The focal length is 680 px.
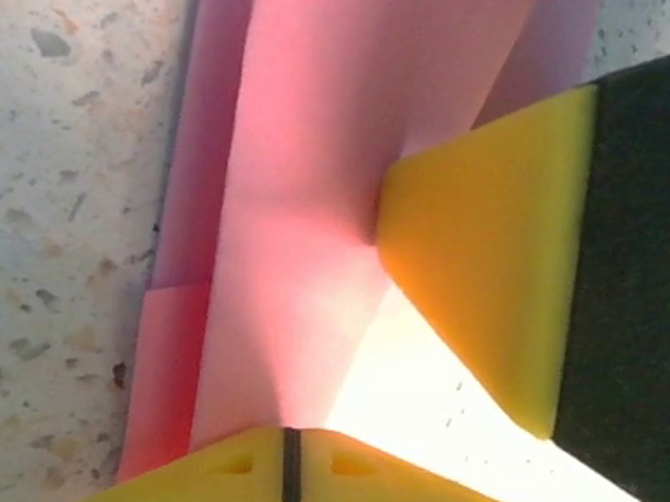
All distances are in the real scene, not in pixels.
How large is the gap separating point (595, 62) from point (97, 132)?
0.11 meters

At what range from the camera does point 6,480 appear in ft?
0.27

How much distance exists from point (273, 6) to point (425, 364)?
0.07 m

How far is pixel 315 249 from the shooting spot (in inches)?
3.93

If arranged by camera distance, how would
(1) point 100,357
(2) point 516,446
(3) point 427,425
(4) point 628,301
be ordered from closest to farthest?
(4) point 628,301 → (1) point 100,357 → (3) point 427,425 → (2) point 516,446

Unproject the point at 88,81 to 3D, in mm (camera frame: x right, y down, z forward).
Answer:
(-29, -20, 76)

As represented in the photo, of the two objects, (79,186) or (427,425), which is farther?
(427,425)

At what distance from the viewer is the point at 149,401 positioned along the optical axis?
91 millimetres

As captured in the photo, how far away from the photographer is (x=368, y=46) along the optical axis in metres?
0.10

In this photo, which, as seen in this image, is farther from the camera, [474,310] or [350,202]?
[350,202]

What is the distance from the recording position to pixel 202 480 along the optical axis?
0.07 m

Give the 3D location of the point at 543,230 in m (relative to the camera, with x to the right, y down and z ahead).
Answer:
(0.020, -0.002, 0.068)

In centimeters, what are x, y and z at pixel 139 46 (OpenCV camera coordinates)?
(-2.4, -2.5, 7.9)

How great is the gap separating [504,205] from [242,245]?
0.116 ft

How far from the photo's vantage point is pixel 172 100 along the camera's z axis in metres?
0.08

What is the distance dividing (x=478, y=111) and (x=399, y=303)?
0.04 metres

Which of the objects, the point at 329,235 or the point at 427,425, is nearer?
the point at 329,235

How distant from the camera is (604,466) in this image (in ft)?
0.22

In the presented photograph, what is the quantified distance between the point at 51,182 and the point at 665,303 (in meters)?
0.06

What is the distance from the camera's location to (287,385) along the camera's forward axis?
0.10m

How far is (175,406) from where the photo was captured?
94mm

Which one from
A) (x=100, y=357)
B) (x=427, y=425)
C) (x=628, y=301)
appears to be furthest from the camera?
(x=427, y=425)

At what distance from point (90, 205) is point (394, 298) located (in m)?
0.06
